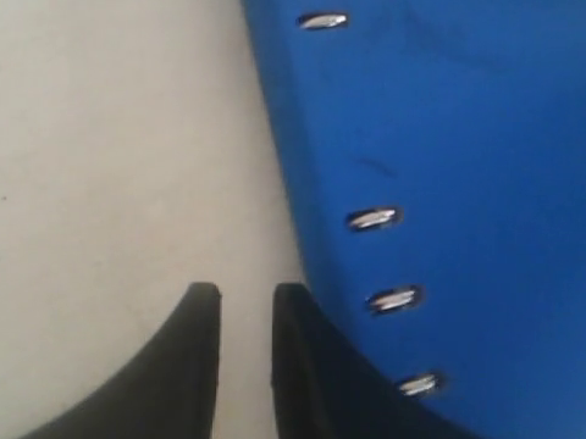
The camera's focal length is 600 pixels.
### How far is the surface at (298, 356) from the surface at (469, 144)? Reply in plain English.
Taking depth into account, the surface at (298, 356) and the surface at (469, 144) are 9.6cm apart.

### Are the camera and the surface at (93, 431) more than 3.6cm apart? True or false?
True.

### So how far away from us is the surface at (469, 144) in this picture? Reply in plain English.
Measured from the camera, the surface at (469, 144) is 17.0cm away.

### What's the depth to the surface at (513, 396)? Reply in plain English.
The surface at (513, 396) appears at a camera distance of 15.7cm.

### What depth does the camera see the surface at (204, 228) at? Reply in plain English.
The camera is separated from the surface at (204, 228) by 15.3cm.

### What's the distance between the surface at (513, 396) and the surface at (93, 431)? Reply in plain English.
Taking depth into account, the surface at (513, 396) and the surface at (93, 431) are 12.1cm apart.

### Next: the surface at (112, 144) or the surface at (298, 356), which is closer to the camera? Reply in plain English.
In this photo, of the surface at (112, 144) and the surface at (298, 356), the one closer to the camera is the surface at (298, 356).

### Camera distance of the surface at (53, 266)? Reply in plain English.
The camera's distance to the surface at (53, 266) comes out to 14.1cm.

